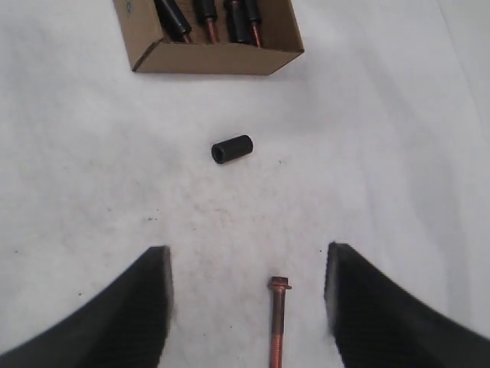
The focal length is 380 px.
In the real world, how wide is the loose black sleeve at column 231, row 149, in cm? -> Somewhere near 1.6 centimetres.
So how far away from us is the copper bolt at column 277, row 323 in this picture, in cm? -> Close to 30.6 centimetres.
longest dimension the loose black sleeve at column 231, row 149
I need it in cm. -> It's 3.7 centimetres long.
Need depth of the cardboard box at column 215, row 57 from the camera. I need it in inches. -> That's 11.8 inches.
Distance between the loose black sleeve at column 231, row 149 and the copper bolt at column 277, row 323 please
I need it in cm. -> My estimate is 14.5 centimetres.
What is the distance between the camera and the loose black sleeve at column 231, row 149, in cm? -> Depth: 30.9 centimetres.
